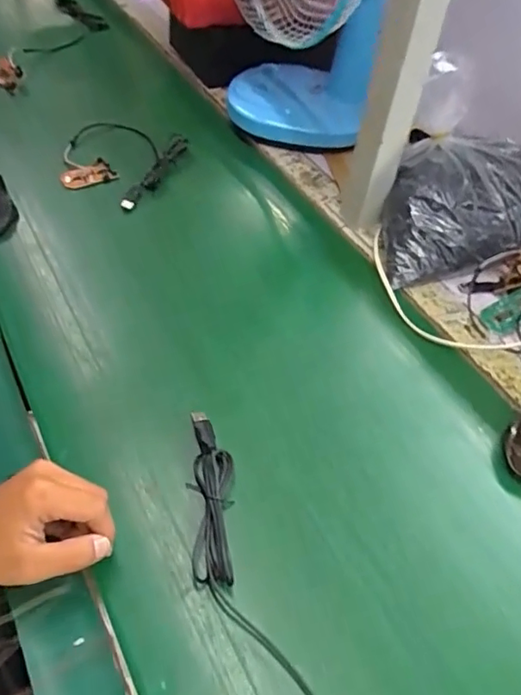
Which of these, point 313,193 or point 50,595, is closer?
point 50,595

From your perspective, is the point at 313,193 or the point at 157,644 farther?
the point at 313,193

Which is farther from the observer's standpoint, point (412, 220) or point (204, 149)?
point (204, 149)

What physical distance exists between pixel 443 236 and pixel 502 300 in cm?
9.6

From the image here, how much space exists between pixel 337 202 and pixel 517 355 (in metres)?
0.288

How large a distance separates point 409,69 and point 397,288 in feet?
0.715

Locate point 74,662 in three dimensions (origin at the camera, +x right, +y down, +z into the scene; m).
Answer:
(-0.124, 0.209, 0.355)

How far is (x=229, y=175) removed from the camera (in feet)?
2.485

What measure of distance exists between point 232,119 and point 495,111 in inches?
13.91

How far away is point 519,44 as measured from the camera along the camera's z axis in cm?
65.3

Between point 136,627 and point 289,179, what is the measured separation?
0.569m

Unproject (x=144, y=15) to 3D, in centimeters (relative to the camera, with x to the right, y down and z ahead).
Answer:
(-22.4, -63.2, 104.5)

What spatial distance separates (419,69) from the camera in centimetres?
53.0

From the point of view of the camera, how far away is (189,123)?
2.600 ft

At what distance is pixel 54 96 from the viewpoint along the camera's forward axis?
888 mm

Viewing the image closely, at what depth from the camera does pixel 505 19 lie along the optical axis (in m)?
0.630

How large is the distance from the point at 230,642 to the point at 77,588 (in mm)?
115

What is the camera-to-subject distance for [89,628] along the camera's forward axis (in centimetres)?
36.9

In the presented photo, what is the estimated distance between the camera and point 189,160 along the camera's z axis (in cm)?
75.2

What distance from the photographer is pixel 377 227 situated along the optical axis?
0.663 meters

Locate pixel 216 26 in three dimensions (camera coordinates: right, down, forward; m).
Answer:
(-0.069, -0.497, 0.850)

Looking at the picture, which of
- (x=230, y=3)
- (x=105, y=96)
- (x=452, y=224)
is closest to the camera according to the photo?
(x=452, y=224)

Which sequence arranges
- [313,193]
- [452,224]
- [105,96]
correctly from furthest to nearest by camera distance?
[105,96] → [313,193] → [452,224]
